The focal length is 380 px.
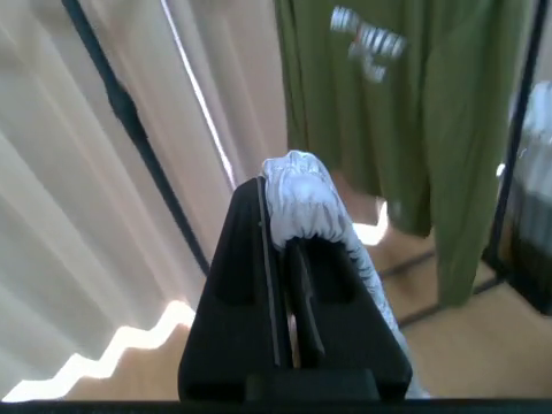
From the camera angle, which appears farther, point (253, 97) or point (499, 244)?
point (499, 244)

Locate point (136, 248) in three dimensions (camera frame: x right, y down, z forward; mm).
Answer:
(-376, 113, 982)

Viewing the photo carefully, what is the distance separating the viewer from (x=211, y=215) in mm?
980

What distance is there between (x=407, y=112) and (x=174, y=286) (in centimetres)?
81.8

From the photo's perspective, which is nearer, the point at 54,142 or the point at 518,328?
the point at 54,142

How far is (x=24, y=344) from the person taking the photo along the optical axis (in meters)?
0.996

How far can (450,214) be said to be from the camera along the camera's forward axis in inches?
23.74

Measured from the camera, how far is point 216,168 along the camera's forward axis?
34.33 inches

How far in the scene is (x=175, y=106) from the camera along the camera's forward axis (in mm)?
765

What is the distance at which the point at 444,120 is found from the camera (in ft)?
1.675

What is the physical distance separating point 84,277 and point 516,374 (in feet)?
3.483

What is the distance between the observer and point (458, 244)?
625mm

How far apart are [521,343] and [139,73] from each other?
1.052 metres

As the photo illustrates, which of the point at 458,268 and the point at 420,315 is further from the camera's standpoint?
the point at 420,315

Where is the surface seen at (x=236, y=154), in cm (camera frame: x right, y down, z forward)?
(-9.3, -12.2, 86.9)

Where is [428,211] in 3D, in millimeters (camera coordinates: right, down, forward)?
(274, 7, 705)

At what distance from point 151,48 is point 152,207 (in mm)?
366

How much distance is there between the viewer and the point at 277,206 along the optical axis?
3.85 inches

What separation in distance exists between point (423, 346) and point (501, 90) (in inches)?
28.27

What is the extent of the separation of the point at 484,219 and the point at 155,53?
62.6 cm

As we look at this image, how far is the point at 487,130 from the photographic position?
488 millimetres

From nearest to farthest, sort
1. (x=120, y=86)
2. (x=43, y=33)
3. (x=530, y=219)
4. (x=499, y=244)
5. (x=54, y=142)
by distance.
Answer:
(x=120, y=86) → (x=43, y=33) → (x=54, y=142) → (x=530, y=219) → (x=499, y=244)

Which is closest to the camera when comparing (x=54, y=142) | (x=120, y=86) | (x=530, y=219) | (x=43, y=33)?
(x=120, y=86)
